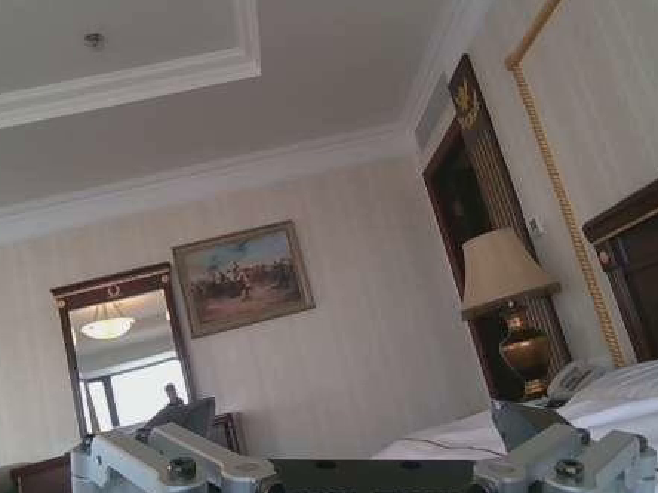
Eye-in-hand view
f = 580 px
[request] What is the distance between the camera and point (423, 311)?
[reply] Around 359.7 centimetres.
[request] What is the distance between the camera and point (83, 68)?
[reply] Around 269.2 centimetres.
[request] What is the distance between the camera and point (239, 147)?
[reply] Around 360.1 centimetres.
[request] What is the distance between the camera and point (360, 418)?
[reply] Around 340.0 centimetres.
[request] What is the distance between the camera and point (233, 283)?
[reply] Around 355.6 centimetres.
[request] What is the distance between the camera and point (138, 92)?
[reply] Around 281.6 centimetres.
